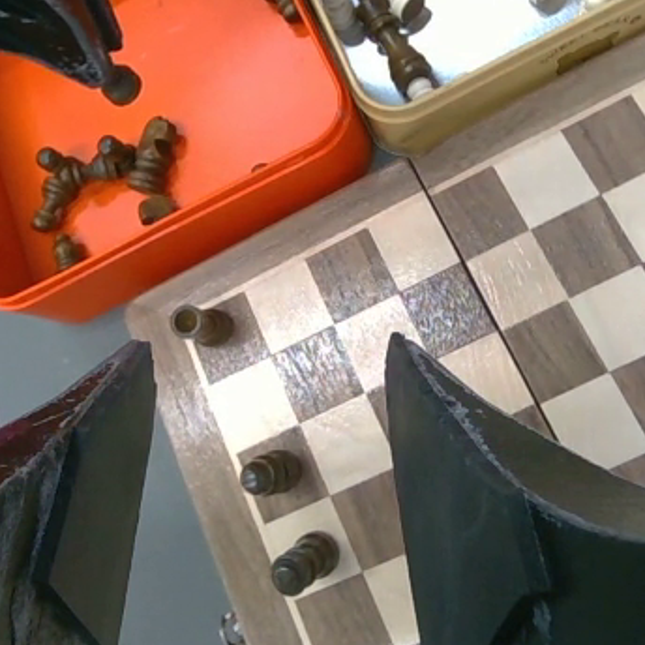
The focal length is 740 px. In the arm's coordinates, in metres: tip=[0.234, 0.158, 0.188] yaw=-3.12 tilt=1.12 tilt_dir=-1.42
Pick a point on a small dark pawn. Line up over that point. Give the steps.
Small dark pawn: at (312, 559)
Going straight down, the gripper lands at: (371, 395)
Offset right in the image ≈ -0.018 m
Offset up in the image ≈ -0.059 m
Image right, in the arm's axes = (cos(yaw), sin(yaw)) = (cos(-3.12), sin(-3.12)) = (-1.000, -0.022)
Image up, in the arm's axes = (-sin(yaw), cos(yaw)) = (0.022, -1.000)
Move = offset right × image right + offset up × image up = -0.018 × (-1.000, -0.022) + (-0.059) × (0.022, -1.000) = (0.017, 0.059) m
New position = tip + move = (0.234, 0.158) + (0.017, 0.059) = (0.251, 0.217) m
Distance to move = √(0.017² + 0.059²) = 0.061 m
Lined up already (within 0.02 m)? 0.061 ≥ 0.02, so no
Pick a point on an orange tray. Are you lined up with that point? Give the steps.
Orange tray: at (257, 100)
Going straight down, the gripper lands at: (371, 395)
Offset right in the image ≈ -0.055 m
Offset up in the image ≈ 0.143 m
Image right, in the arm's axes = (cos(yaw), sin(yaw)) = (cos(-3.12), sin(-3.12)) = (-1.000, -0.022)
Image up, in the arm's axes = (-sin(yaw), cos(yaw)) = (0.022, -1.000)
Move = offset right × image right + offset up × image up = -0.055 × (-1.000, -0.022) + 0.143 × (0.022, -1.000) = (0.058, -0.142) m
New position = tip + move = (0.234, 0.158) + (0.058, -0.142) = (0.292, 0.016) m
Distance to move = √(0.058² + (-0.142)²) = 0.153 m
Lined up (within 0.02 m)? 0.153 ≥ 0.02, so no
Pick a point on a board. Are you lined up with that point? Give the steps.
Board: at (640, 259)
Going straight down, the gripper lands at: (371, 395)
Offset right in the image ≈ 0.104 m
Offset up in the image ≈ 0.049 m
Image right, in the arm's axes = (cos(yaw), sin(yaw)) = (cos(-3.12), sin(-3.12)) = (-1.000, -0.022)
Image up, in the arm's axes = (-sin(yaw), cos(yaw)) = (0.022, -1.000)
Move = offset right × image right + offset up × image up = 0.104 × (-1.000, -0.022) + 0.049 × (0.022, -1.000) = (-0.103, -0.051) m
New position = tip + move = (0.234, 0.158) + (-0.103, -0.051) = (0.131, 0.107) m
Distance to move = √((-0.103)² + (-0.051)²) = 0.115 m
Lined up (within 0.02 m)? 0.115 ≥ 0.02, so no
